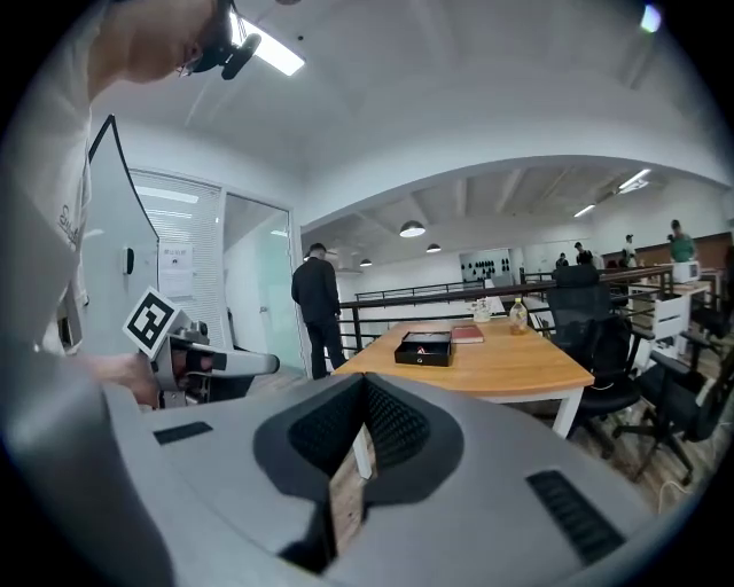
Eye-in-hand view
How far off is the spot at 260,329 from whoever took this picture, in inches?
Approximately 104 in
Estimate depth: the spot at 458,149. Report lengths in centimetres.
Approximately 132 cm
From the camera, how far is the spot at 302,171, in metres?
Approximately 2.36 m
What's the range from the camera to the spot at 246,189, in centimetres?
Approximately 160 cm
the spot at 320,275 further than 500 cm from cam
Nope
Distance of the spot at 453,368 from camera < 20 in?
Nope
